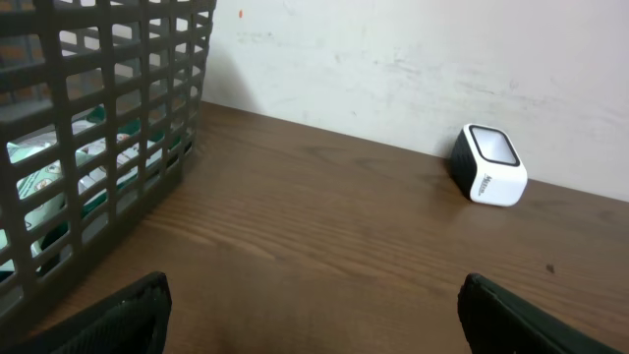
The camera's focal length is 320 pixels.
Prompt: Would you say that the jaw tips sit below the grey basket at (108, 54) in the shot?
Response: Yes

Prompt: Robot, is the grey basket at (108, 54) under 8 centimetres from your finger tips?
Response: No

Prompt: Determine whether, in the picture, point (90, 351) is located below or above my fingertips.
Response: Below

